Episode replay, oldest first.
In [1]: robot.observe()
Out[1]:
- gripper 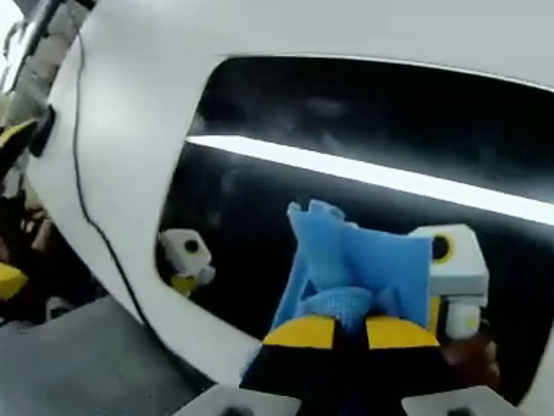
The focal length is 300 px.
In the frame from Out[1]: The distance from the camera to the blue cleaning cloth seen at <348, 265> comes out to 0.115 m.
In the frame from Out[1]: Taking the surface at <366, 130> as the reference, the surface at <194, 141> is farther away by 0.056 m.
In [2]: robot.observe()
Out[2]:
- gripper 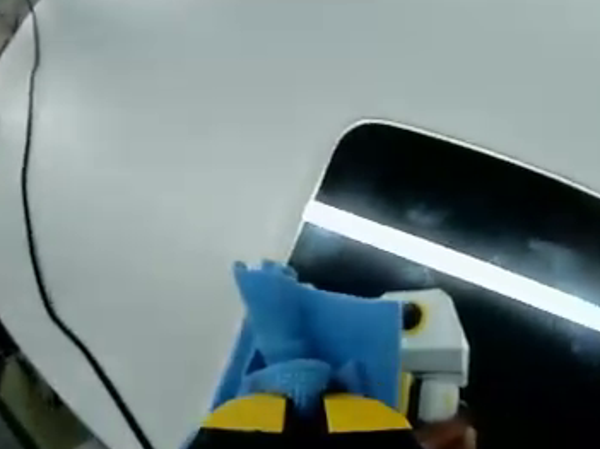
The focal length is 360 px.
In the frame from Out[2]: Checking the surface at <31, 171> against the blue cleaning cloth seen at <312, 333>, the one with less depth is the blue cleaning cloth seen at <312, 333>.
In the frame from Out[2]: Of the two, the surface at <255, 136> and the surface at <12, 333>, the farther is the surface at <12, 333>.
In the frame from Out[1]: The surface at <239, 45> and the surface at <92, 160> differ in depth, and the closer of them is the surface at <239, 45>.
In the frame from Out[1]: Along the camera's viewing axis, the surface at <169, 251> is 0.192 m out.
